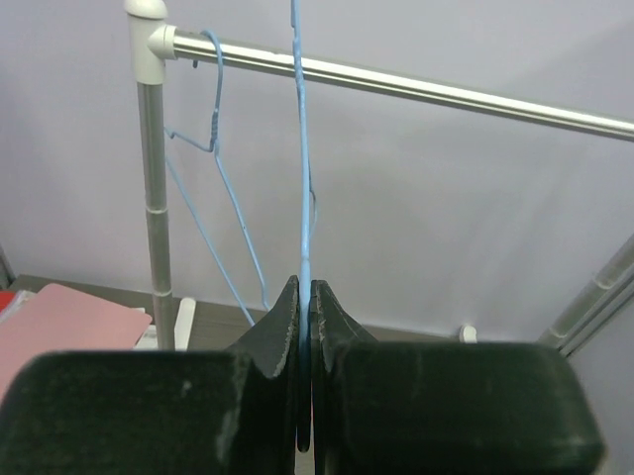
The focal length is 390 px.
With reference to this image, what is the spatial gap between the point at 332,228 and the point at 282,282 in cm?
16.6

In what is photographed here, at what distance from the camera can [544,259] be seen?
0.722 m

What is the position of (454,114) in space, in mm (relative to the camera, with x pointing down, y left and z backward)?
(-178, -193, -548)

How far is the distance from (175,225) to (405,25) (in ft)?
1.562

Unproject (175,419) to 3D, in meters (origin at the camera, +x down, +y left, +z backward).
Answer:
(0.014, 0.011, -0.030)

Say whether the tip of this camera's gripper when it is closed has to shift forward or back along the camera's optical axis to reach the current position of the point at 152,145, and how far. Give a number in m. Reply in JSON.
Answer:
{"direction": "forward", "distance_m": 0.199}

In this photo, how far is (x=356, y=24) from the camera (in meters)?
0.473

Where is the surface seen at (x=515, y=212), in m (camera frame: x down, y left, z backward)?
(-0.046, -0.334, -0.654)

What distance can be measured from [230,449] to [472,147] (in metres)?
0.616

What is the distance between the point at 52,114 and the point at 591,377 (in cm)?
109.3

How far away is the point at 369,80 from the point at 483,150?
13.05 inches

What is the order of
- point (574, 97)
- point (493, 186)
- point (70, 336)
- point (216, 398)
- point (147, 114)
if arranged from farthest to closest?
point (70, 336), point (493, 186), point (574, 97), point (147, 114), point (216, 398)

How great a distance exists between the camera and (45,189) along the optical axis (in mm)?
637

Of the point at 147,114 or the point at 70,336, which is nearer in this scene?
the point at 147,114

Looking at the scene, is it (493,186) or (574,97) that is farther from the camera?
(493,186)

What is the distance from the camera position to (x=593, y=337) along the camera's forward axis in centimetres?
82.1

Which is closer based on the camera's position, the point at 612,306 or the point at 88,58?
the point at 88,58

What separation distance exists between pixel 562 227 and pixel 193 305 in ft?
2.275

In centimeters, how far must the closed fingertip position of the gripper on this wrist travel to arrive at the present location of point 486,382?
11.8

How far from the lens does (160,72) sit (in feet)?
1.031

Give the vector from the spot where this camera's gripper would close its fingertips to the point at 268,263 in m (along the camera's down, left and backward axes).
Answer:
(0.027, 0.089, -0.586)

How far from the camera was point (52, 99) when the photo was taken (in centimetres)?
54.3

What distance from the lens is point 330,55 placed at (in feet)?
1.628

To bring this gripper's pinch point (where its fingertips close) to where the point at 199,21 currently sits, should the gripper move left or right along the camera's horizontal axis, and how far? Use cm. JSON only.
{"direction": "left", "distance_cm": 14.1}

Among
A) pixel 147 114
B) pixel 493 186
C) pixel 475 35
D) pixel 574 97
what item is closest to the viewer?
pixel 147 114

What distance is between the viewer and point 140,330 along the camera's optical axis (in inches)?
27.74

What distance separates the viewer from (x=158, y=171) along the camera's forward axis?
1.215ft
